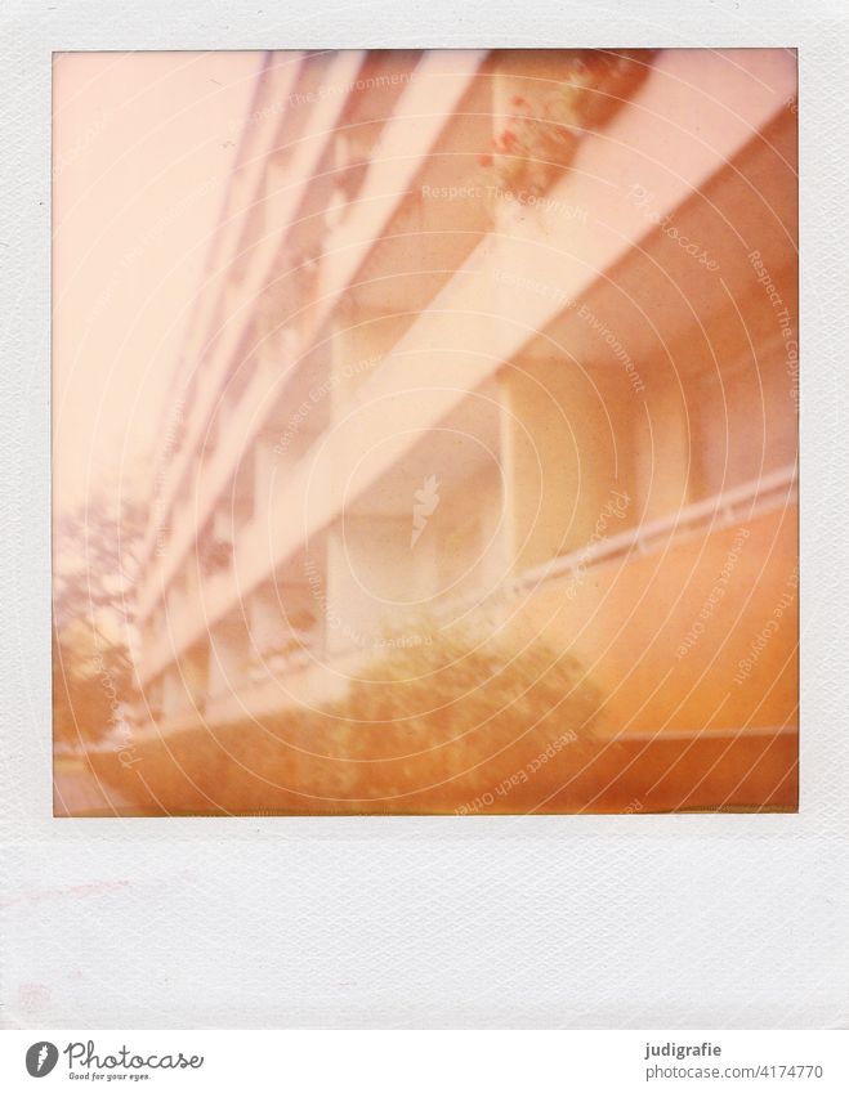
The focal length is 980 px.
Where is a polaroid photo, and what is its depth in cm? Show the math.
Location: (424, 434)
Edge pixels: (393, 810), (455, 53)
Apparent size = sqrt((455 - 393)**2 + (810 - 53)**2) = 760 px
True size ~ 7.9 cm
Depth = focal length * true size / apparent size = 980 * 7.9 / 760 = 10.2 cm
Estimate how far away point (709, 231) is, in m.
0.102
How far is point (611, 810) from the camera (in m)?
0.101
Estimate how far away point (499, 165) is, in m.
0.102
